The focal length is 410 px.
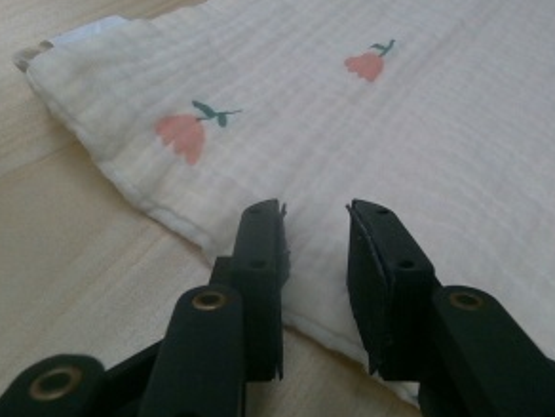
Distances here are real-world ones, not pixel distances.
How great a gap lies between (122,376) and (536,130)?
171mm

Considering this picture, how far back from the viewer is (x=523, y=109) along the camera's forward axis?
16.8cm

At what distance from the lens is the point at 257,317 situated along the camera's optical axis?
0.072 m

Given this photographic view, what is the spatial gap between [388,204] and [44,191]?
9.8cm

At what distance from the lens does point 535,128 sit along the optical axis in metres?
0.163

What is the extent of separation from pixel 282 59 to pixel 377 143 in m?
0.049

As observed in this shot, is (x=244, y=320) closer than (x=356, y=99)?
Yes

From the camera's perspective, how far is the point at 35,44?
0.141m

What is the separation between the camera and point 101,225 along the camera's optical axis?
0.372 feet

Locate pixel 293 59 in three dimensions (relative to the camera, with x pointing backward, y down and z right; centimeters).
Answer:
(-15.9, -5.7, 0.6)

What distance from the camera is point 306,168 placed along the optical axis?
13.4 cm

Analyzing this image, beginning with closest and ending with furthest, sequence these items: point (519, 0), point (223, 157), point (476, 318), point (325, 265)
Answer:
point (476, 318) < point (325, 265) < point (223, 157) < point (519, 0)

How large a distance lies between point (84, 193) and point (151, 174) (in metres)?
0.019

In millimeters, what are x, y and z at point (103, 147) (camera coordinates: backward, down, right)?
(-115, -17, -49)

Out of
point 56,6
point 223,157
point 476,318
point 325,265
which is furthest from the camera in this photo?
point 56,6

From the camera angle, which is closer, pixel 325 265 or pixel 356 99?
pixel 325 265

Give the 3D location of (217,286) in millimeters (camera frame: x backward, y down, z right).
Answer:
(-72, 14, -10)

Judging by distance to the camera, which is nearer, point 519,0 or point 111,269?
point 111,269

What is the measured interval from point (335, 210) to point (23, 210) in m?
0.085

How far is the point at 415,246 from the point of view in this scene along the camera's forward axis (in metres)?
0.079

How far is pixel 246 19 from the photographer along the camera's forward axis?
0.546 feet

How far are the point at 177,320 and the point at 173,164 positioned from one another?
6.8cm

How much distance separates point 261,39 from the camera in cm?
16.2
